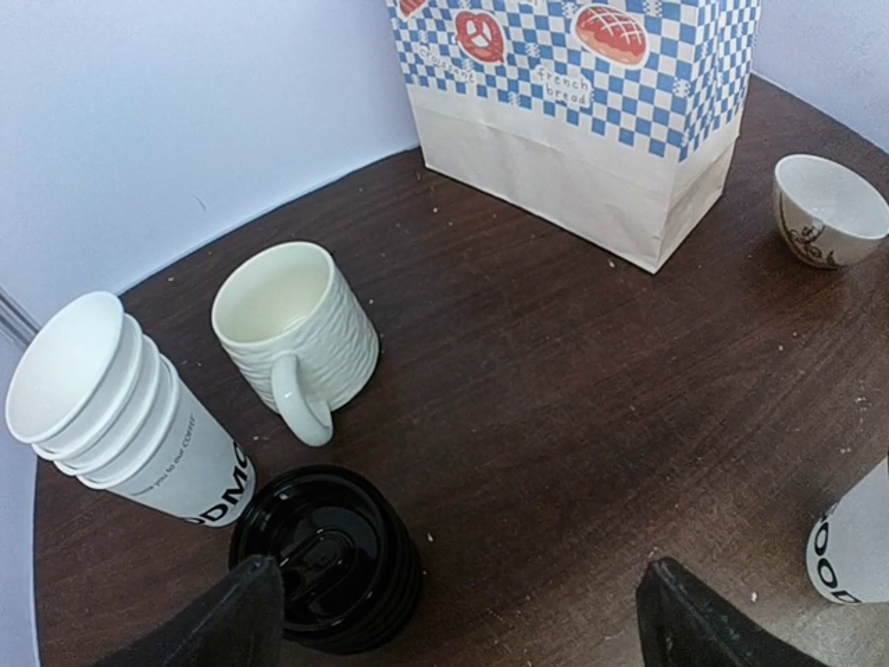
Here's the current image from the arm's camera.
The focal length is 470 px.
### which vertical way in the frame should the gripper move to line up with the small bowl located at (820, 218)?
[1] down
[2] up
[2]

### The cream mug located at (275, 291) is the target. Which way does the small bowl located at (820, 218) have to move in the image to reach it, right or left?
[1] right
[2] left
[2]

